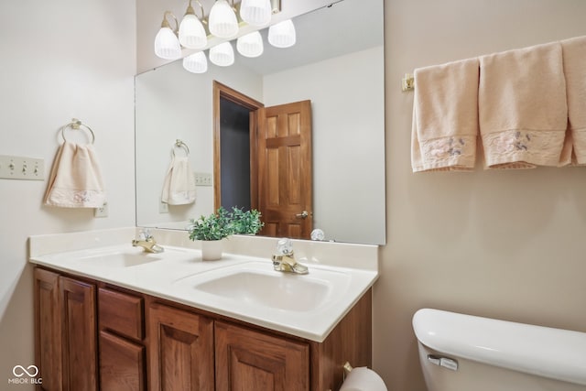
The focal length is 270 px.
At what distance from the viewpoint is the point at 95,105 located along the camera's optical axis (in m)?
1.52

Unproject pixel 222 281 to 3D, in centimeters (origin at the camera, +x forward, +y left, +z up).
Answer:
(100, 27, -32)

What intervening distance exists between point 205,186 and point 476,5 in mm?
1392

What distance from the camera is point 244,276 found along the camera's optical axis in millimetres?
1062

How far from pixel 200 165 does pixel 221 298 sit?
0.98 m

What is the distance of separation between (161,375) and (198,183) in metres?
0.98

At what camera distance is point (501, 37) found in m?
0.82

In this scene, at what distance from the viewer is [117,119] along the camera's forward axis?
163 centimetres

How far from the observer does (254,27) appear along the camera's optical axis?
4.23 ft

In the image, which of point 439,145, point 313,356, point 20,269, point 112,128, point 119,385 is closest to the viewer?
point 313,356

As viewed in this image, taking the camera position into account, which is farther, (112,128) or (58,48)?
(112,128)

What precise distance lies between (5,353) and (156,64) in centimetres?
166

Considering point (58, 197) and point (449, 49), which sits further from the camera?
point (58, 197)

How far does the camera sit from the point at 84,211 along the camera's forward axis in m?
1.48

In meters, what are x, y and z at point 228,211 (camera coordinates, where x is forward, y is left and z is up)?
(1.39, 0.34, -0.08)

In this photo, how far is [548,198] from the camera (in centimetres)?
78

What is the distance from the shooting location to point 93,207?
1436 millimetres

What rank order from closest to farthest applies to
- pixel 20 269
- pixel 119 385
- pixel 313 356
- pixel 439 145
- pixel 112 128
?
pixel 313 356 < pixel 439 145 < pixel 119 385 < pixel 20 269 < pixel 112 128

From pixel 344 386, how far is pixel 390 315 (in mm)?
382

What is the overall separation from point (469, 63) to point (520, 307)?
750 mm

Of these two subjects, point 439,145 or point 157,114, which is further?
point 157,114

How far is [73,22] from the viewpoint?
4.65 ft

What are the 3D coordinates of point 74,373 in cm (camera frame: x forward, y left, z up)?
(110, 90, -73)
